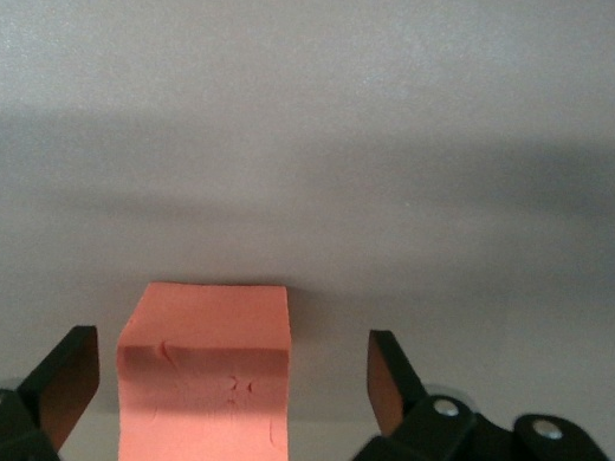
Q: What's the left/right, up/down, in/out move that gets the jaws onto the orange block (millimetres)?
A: 10 millimetres to the left, 7 millimetres up and 11 millimetres back.
